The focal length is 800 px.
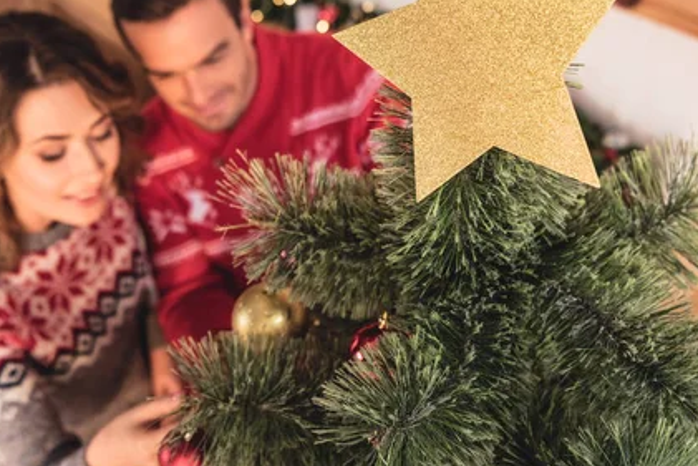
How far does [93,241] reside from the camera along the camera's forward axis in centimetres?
118

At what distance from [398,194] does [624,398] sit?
0.19m

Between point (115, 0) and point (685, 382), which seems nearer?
point (685, 382)

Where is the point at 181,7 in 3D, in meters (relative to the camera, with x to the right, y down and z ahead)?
(-0.23, -0.31, 1.09)

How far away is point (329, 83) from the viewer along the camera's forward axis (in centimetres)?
135

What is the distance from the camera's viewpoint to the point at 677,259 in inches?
23.0

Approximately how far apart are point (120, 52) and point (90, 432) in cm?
117

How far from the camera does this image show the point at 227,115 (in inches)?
48.5

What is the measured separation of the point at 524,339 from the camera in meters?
0.53

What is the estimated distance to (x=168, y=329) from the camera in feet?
3.89

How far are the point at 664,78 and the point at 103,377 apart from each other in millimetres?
1026

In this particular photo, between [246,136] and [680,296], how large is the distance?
0.85 m

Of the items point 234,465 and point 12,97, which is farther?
point 12,97

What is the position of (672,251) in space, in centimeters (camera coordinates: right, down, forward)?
(24, 1, 58)

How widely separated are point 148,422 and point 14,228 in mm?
474

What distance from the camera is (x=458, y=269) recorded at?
51 cm

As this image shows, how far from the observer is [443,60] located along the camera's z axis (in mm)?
481

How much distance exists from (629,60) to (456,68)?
1018mm

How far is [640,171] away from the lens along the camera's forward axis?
574 mm

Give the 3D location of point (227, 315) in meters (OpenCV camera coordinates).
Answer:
(-0.18, 0.12, 1.16)

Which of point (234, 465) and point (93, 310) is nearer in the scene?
point (234, 465)

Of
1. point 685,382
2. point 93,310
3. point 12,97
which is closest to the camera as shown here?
point 685,382

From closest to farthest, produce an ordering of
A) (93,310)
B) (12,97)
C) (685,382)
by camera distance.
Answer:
(685,382) < (12,97) < (93,310)
